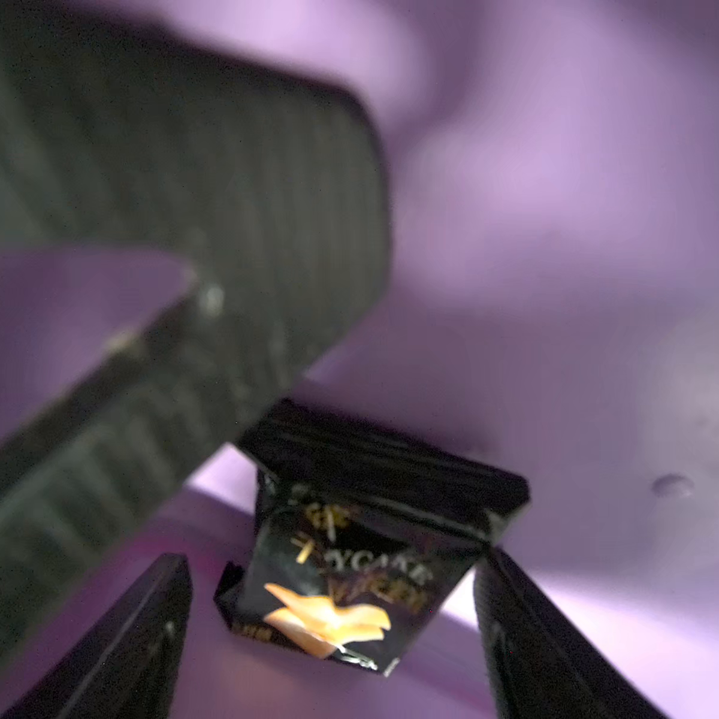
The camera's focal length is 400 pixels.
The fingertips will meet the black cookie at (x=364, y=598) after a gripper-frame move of 0.7 centimetres right, 0.3 centimetres down and 0.0 centimetres forward.
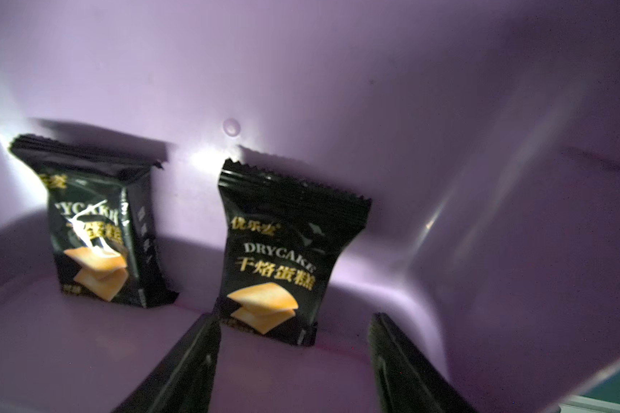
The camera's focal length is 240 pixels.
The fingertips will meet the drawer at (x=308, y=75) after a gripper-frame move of 0.4 centimetres right, 8.5 centimetres up and 3.7 centimetres forward.
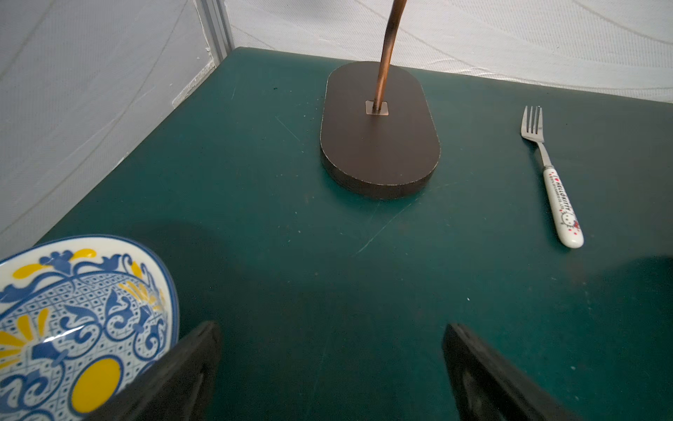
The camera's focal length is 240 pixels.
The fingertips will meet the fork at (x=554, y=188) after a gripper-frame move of 20.9 centimetres right, 0.1 centimetres up and 14.3 centimetres forward.
